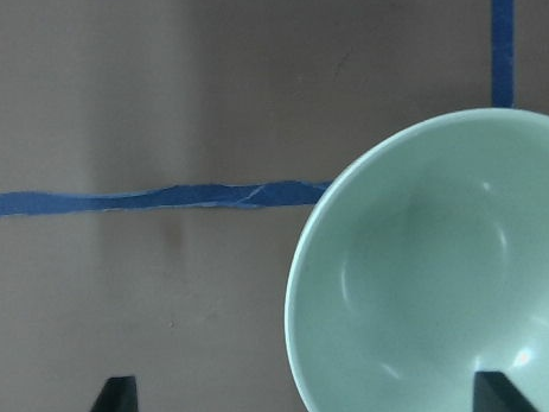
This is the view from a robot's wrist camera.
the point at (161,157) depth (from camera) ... 221 millimetres
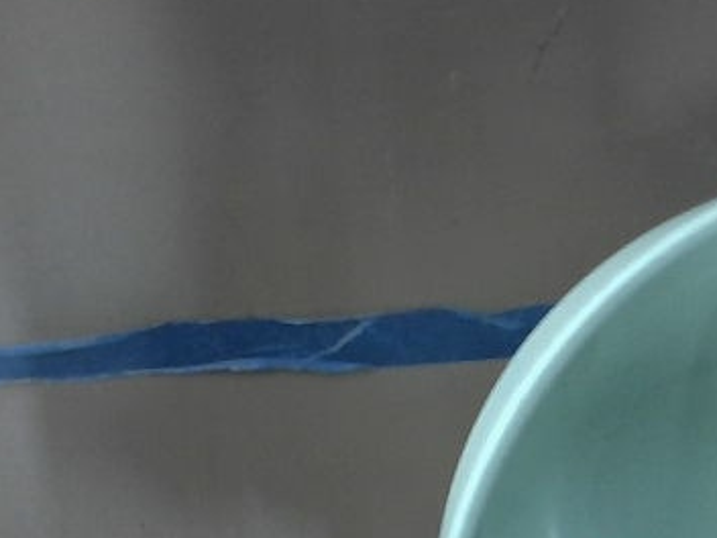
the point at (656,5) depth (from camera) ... 170 millimetres
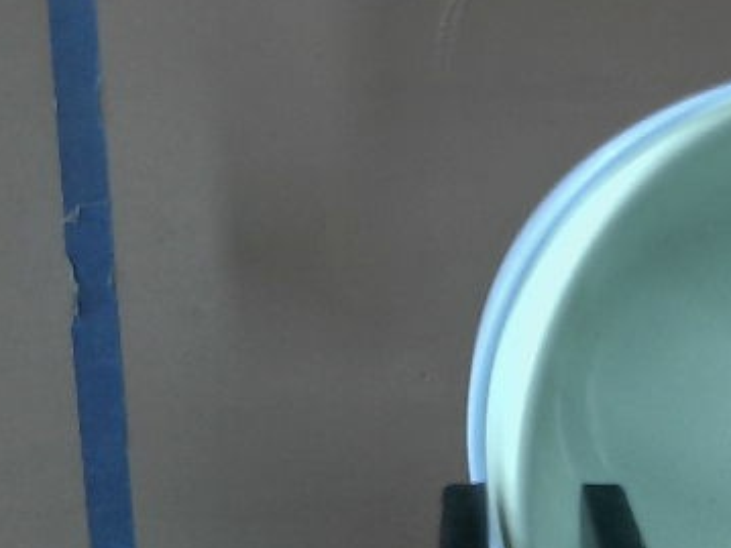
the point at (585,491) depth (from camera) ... 154 millimetres
